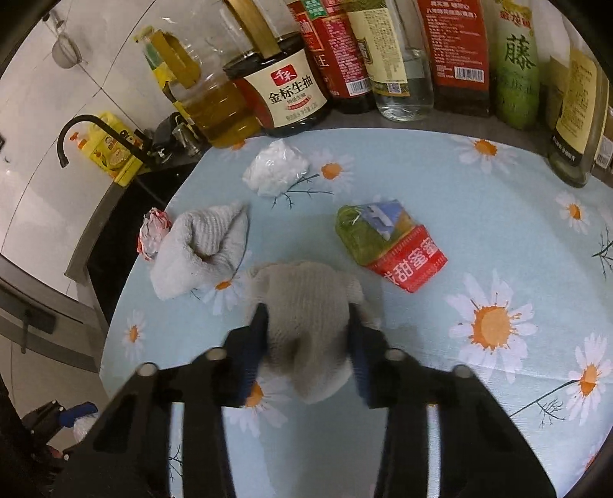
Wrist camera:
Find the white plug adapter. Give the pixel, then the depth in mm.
can't see any white plug adapter
Give the range difference of the point at <448, 325> relative to the point at <403, 380>. In mm, please.
~49mm
Locate a grey-beige cloth with one point.
<307, 310>
Find the depth of the white plastic wad. In mm, please.
~187mm
